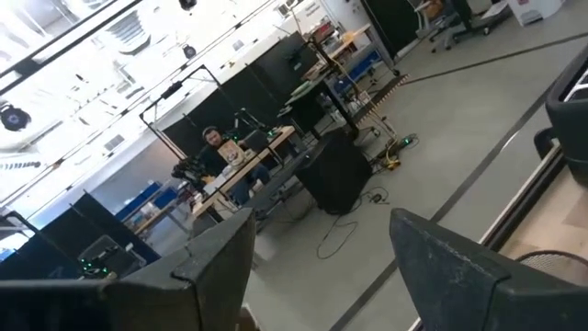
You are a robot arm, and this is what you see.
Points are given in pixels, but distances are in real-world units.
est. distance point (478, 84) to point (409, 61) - 2.5 meters
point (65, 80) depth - 3.6 meters
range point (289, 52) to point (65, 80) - 2.8 meters
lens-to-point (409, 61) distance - 5.2 meters
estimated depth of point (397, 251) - 0.1 meters
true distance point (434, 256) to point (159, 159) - 4.4 meters
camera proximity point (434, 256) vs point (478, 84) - point (434, 256)
